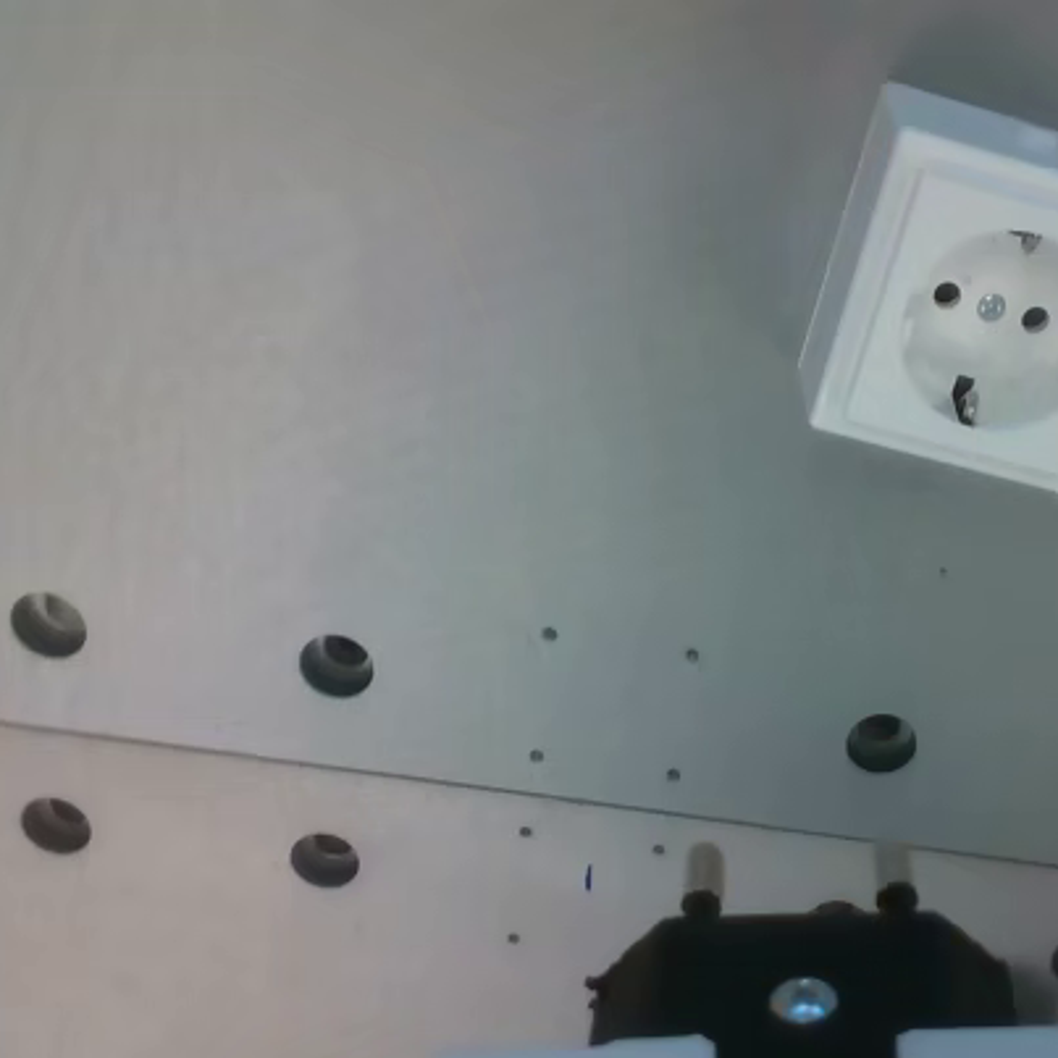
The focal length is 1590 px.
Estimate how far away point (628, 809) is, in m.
0.425
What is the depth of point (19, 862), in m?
0.435
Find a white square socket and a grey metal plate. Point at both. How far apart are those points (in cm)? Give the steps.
White square socket: pixel (1009, 255), depth ≈ 31.4 cm
Grey metal plate: pixel (368, 321), depth ≈ 36.2 cm
Difference in the image plane ≈ 13.7 cm
Depth difference = 36.2 - 31.4 = 4.8 cm
Distance = sqrt(difference in the image plane^2 + depth difference^2) = sqrt(13.7^2 + 4.8^2) = 14.5 cm
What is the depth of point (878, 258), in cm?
30.4
